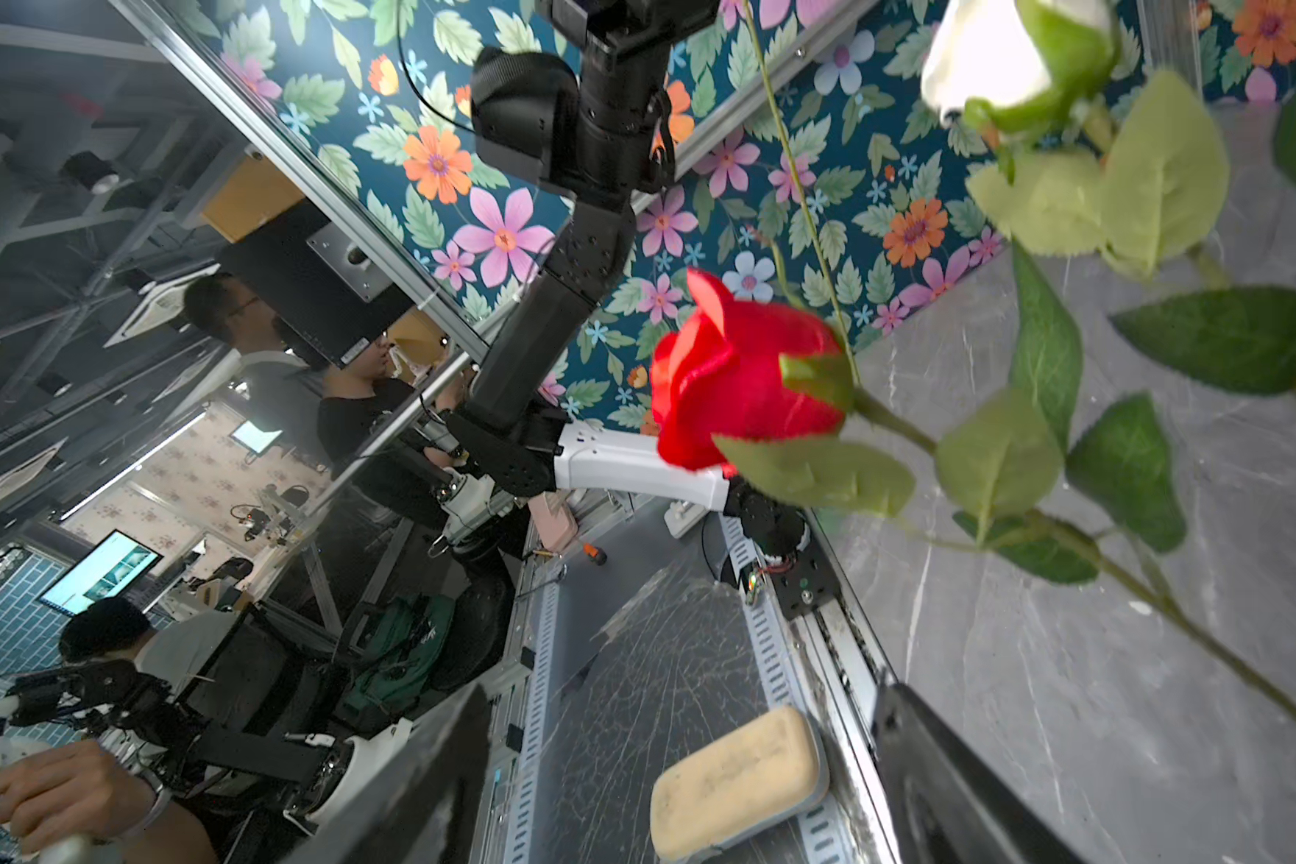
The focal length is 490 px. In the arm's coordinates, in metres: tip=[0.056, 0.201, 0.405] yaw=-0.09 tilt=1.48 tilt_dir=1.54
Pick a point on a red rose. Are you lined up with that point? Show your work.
Red rose: pixel (717, 381)
Going straight down, the gripper lands: below the picture
Offset right in the picture ≈ 0.029 m
Offset up in the picture ≈ 0.061 m
Picture right, in the arm's axes = (cos(yaw), sin(yaw)) = (cos(-0.09), sin(-0.09)) = (0.996, -0.090)
Picture up, in the arm's axes = (-sin(yaw), cos(yaw)) = (0.090, 0.996)
Move = offset right · picture right + offset up · picture up = 0.029 · (0.996, -0.090) + 0.061 · (0.090, 0.996) = (0.034, 0.058) m
Target = tip + move = (0.056, 0.201) + (0.034, 0.058) = (0.090, 0.259) m
Length of the move = √(0.034² + 0.058²) = 0.067 m
Lined up (within 0.02 m)? 0.067 ≥ 0.02, so no
